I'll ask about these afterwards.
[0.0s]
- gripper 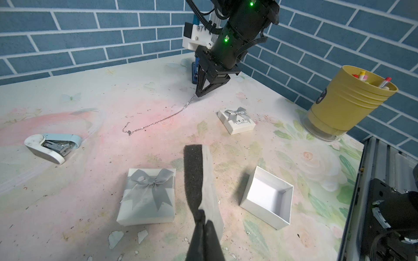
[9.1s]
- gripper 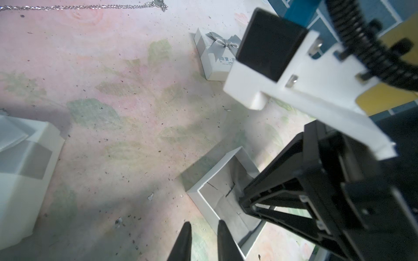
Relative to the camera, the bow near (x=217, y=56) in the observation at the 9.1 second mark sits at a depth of 0.209 m.
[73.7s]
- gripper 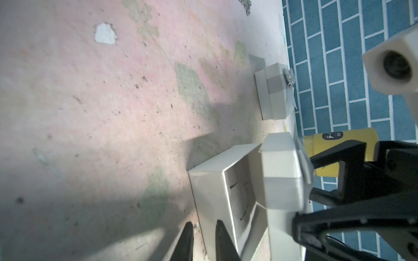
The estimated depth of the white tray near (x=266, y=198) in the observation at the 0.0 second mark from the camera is 0.272 m.
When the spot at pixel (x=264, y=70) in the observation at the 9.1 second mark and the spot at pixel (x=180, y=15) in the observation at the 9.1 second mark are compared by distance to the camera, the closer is the spot at pixel (x=264, y=70) in the observation at the 9.1 second mark.
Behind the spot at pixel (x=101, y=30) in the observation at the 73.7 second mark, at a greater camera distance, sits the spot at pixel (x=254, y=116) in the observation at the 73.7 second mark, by 0.141 m.
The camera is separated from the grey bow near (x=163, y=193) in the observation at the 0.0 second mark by 0.209 m.
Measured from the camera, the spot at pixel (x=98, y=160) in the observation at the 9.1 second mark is 0.134 m away.
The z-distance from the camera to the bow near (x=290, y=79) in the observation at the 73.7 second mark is 0.221 m.
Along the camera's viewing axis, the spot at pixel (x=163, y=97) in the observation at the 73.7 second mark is 0.096 m out.
